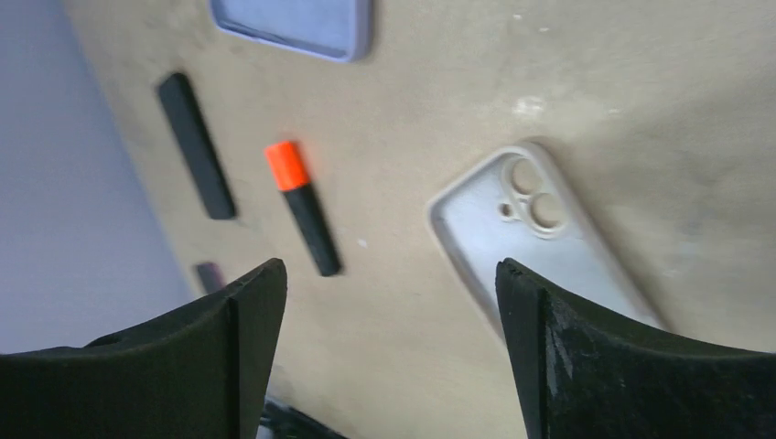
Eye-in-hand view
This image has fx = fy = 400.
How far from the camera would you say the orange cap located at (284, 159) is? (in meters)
around 0.280 m

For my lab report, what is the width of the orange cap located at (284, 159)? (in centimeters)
around 2.4 cm

